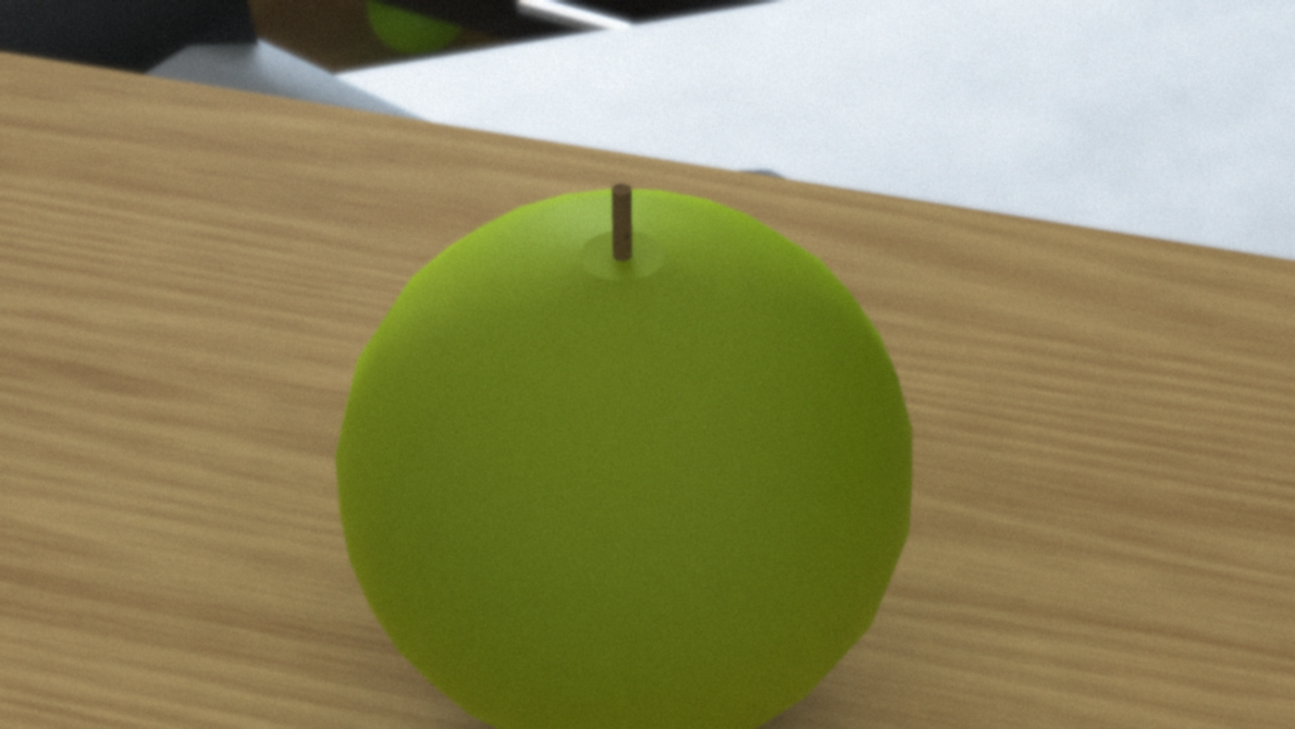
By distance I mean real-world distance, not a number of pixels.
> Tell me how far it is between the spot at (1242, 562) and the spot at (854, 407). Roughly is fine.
about 0.09 meters
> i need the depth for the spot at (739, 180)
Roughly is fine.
about 0.58 meters
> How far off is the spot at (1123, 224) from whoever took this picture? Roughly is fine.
about 1.37 meters
